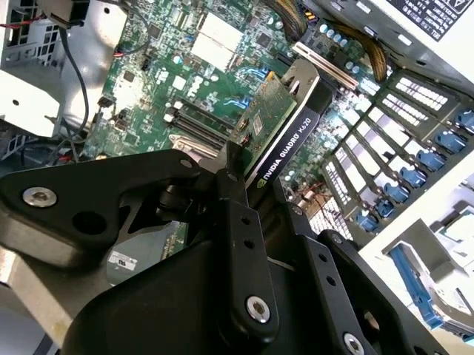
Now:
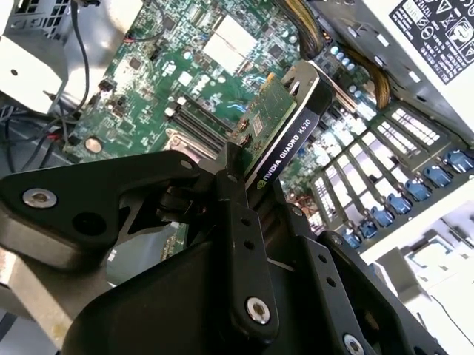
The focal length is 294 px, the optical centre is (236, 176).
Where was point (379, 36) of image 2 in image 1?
[359, 3]
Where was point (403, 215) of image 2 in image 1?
[419, 188]
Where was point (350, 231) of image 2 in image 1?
[366, 212]
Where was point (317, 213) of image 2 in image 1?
[332, 198]
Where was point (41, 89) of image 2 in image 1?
[42, 114]
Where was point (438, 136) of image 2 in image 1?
[445, 99]
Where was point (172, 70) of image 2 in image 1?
[165, 77]
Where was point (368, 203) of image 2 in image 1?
[381, 180]
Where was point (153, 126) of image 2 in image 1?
[156, 134]
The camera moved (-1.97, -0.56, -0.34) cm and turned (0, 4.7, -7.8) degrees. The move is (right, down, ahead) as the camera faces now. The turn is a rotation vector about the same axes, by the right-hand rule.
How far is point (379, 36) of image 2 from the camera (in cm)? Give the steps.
Match in image 1: (359, 3)
Lens distortion: small
With the camera's turn undone = (359, 3) rotated by (0, -4.7, 7.8) degrees = (353, 25)
Disparity in x = 353 - 379 = -26 px
Pixels from centre = 353 - 236 = 117 px
Depth = (focal length * move right - pixels from centre * move ahead) / disparity = (294 * (-1.97) - 117 * (-0.34)) / (-26) = (-579.18 - (-39.78)) / (-26) = -539.4 / (-26) = 20.7 cm
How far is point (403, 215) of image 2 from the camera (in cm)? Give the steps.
Match in image 1: (419, 188)
Lens distortion: small
With the camera's turn undone = (419, 188) rotated by (0, -4.7, 7.8) degrees = (384, 209)
Disparity in x = 384 - 403 = -19 px
Pixels from centre = 384 - 236 = 148 px
Depth = (focal length * move right - pixels from centre * move ahead) / disparity = (294 * (-1.97) - 148 * (-0.34)) / (-19) = (-579.18 - (-50.32)) / (-19) = -528.86 / (-19) = 27.8 cm
